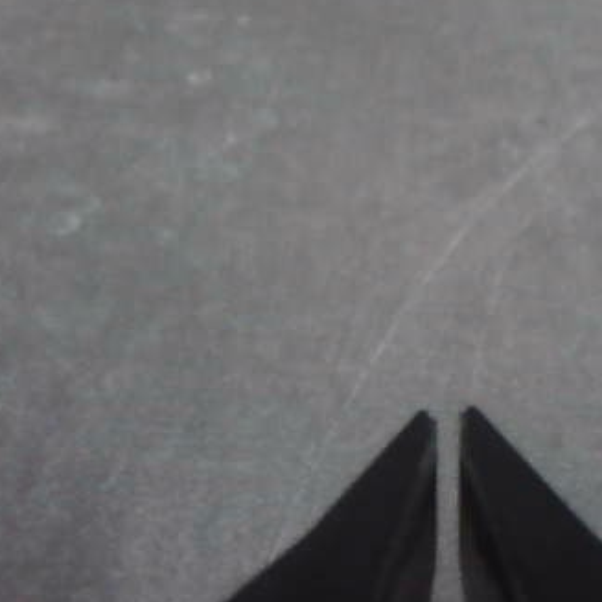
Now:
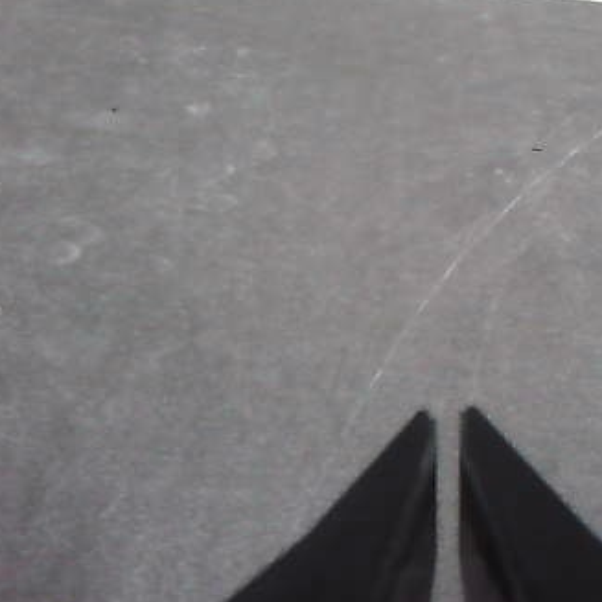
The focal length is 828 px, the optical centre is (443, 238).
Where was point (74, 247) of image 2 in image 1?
[73, 217]
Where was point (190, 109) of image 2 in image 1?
[191, 78]
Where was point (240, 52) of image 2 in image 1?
[241, 21]
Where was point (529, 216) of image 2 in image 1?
[534, 189]
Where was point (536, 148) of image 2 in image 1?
[541, 120]
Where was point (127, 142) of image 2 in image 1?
[127, 111]
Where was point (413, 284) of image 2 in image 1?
[416, 257]
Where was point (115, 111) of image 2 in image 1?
[114, 80]
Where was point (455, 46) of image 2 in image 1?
[460, 17]
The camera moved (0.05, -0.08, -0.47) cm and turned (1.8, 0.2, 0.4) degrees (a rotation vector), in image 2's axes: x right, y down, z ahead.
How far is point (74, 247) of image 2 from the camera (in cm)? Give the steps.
Same point in image 1: (73, 217)
Lens distortion: small
With the camera's turn undone = (73, 217) rotated by (-1.8, -0.2, -0.4) degrees = (70, 246)
Disparity in x = 70 − 74 = -4 px, too small to triangulate
Depth by eye ≈ 32.8 cm
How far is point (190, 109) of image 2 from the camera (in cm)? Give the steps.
Same point in image 1: (191, 78)
Lens distortion: small
With the camera's turn undone = (191, 78) rotated by (-1.8, -0.2, -0.4) degrees = (188, 106)
Disparity in y = 106 − 109 = -3 px, too small to triangulate
Depth by eye ≈ 43.9 cm
